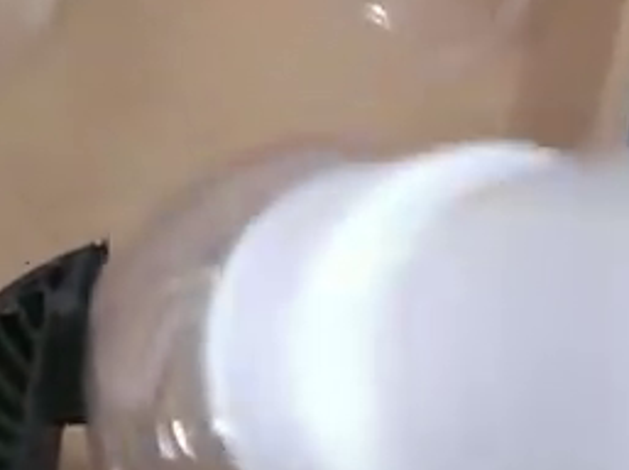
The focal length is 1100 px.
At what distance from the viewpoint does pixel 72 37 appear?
0.206 metres

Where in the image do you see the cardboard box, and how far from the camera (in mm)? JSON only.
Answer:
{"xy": [152, 84], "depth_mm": 205}

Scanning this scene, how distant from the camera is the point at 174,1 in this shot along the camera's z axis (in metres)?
0.209

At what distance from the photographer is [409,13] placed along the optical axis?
208 millimetres

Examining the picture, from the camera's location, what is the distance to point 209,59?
20.7 centimetres

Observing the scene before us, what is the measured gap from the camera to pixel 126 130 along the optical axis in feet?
0.668

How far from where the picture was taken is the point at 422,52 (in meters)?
0.209

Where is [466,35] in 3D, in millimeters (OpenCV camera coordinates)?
(29, -38, 208)

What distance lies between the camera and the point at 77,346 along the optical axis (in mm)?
120

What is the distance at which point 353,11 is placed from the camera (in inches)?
8.30
